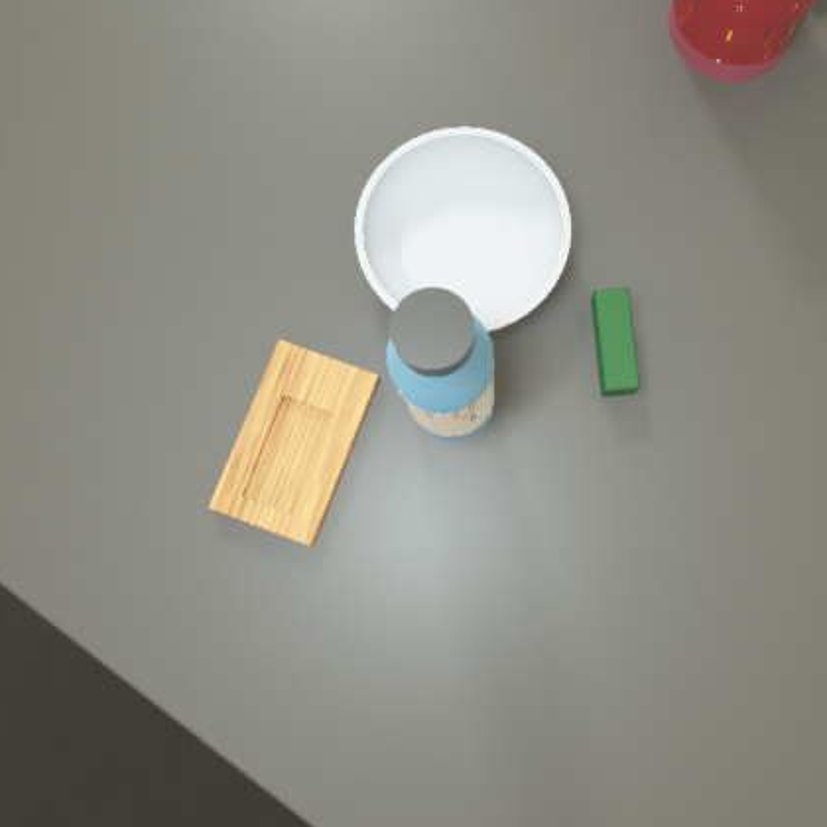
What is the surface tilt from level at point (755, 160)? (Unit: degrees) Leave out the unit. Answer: 0
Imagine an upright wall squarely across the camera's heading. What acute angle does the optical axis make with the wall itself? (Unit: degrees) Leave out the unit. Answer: 11
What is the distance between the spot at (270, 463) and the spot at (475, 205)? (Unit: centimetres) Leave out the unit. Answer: 16.9
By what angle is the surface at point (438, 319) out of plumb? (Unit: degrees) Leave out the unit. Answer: 90
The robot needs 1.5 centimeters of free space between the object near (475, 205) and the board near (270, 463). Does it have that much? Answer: yes
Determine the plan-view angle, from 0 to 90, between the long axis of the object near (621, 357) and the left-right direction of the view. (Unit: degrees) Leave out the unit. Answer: 86
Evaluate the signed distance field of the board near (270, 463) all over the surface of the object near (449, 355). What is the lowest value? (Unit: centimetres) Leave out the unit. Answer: 1.7
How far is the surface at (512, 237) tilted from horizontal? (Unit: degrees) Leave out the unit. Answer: 0
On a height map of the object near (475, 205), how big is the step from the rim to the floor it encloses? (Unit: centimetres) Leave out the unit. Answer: 2.3
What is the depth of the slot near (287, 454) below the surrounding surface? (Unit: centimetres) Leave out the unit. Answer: 0.4
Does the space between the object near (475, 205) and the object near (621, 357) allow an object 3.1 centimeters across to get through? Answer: no
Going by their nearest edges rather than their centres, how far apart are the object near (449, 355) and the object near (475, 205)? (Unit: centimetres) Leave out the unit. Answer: 0.6
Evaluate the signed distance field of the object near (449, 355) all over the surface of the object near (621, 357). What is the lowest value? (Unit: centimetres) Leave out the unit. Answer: 5.4
